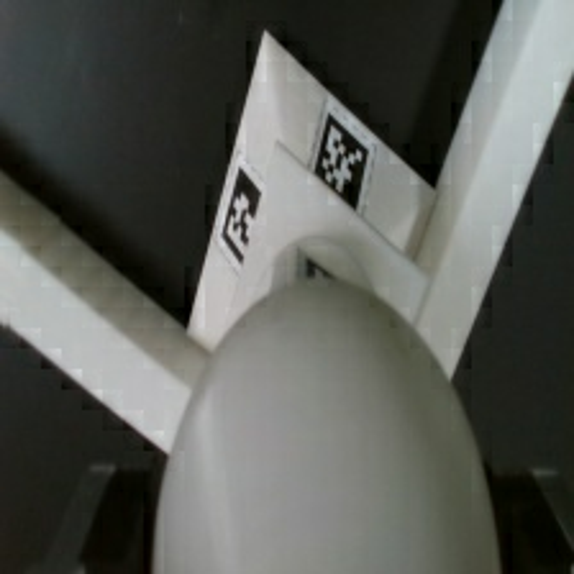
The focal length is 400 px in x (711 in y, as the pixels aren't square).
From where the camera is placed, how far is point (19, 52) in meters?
0.18

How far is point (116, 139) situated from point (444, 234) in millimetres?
146

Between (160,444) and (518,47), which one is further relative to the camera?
(160,444)

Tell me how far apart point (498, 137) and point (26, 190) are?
204 millimetres

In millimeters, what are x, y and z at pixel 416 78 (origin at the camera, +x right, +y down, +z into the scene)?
(56, -52, 182)

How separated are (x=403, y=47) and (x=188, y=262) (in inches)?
4.47

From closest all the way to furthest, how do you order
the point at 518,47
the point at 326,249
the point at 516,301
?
1. the point at 326,249
2. the point at 518,47
3. the point at 516,301

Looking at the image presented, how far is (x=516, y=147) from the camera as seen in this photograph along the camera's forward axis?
15.8 cm

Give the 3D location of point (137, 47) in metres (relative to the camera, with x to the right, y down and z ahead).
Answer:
(-0.068, -0.058, 0.179)

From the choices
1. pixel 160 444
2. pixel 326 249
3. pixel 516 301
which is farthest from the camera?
pixel 516 301

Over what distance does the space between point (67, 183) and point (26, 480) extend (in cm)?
9.3

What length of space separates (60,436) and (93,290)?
64 millimetres

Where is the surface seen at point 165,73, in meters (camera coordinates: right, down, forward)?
(-0.056, -0.052, 0.181)

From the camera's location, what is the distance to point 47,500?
212 mm

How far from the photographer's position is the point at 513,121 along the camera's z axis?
15.6cm

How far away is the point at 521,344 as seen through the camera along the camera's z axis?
0.20 metres

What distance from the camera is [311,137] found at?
0.17 m

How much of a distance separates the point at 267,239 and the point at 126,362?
7.8 centimetres

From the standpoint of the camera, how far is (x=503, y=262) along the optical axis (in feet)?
0.65

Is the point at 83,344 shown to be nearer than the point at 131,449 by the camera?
Yes

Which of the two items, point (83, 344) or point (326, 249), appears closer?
point (326, 249)

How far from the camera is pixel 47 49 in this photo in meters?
0.18

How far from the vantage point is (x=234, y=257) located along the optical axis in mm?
180
